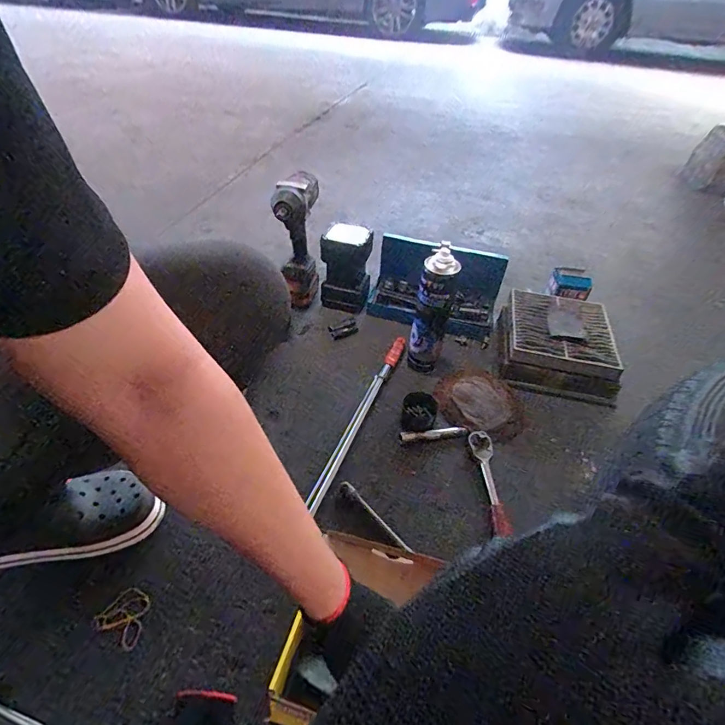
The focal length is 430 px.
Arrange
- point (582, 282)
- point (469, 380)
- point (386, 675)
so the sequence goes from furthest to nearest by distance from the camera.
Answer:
point (582, 282)
point (469, 380)
point (386, 675)

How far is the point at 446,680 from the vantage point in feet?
1.703

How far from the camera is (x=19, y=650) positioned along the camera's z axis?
0.489m

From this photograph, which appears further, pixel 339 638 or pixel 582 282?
pixel 582 282

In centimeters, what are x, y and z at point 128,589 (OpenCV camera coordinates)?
(-30.5, 29.6, 55.8)

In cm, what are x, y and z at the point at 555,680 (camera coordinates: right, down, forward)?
(21.9, 36.0, 48.6)

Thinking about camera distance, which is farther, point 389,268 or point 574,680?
point 389,268

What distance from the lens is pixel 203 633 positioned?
0.547m

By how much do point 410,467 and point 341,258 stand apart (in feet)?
1.736

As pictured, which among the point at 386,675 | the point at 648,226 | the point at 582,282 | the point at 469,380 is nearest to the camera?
the point at 386,675

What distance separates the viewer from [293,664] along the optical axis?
53.9 cm

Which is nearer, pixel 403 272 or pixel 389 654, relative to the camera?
pixel 389 654

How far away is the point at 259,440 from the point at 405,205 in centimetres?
128.1

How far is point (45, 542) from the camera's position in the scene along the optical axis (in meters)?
0.556

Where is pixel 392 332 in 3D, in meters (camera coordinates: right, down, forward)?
(0.067, -0.067, 0.968)

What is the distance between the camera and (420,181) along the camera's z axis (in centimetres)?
175.7

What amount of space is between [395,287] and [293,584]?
31.79 inches

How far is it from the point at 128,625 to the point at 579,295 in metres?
1.058

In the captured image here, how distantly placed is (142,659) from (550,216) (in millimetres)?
1679

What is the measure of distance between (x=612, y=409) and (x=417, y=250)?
532 mm

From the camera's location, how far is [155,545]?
58.8 centimetres

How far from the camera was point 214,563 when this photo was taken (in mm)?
590

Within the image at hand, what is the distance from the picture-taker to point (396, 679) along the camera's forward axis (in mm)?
527
